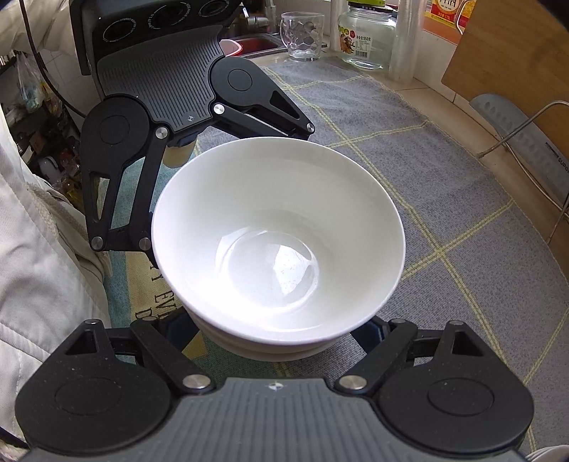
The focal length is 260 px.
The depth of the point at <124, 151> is 12 cm.
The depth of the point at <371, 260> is 11 cm.
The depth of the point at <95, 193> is 12 cm.
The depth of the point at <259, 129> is 16 cm.
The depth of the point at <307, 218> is 15 cm.
